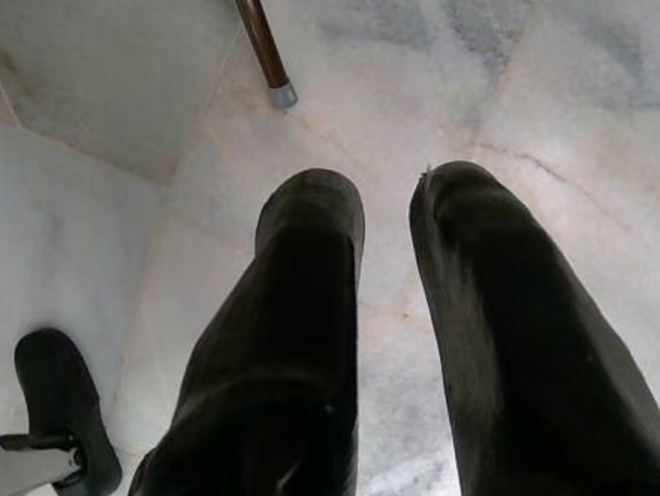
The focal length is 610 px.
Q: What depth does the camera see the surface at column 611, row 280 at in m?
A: 0.638 metres
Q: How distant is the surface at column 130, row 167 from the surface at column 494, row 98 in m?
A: 0.392 metres
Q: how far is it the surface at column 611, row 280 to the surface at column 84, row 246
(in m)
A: 0.572 metres
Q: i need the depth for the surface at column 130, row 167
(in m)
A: 0.661 metres
